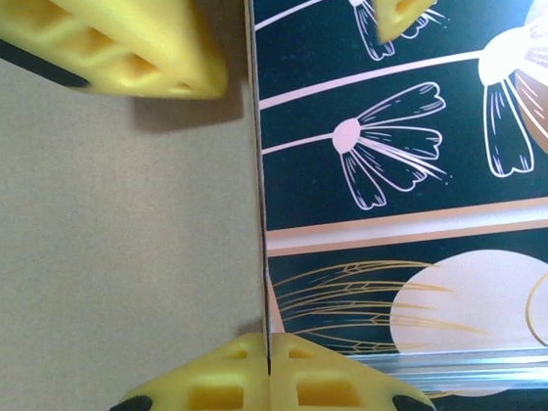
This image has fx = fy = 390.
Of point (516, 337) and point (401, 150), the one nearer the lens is point (401, 150).
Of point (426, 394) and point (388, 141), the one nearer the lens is point (388, 141).
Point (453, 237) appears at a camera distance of 50 cm.
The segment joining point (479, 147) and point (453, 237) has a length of 12 cm.
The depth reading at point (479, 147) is 44 cm.
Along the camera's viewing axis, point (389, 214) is 50 cm out.
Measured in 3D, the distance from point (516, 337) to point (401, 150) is 35 cm.
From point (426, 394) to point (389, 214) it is 30 cm.
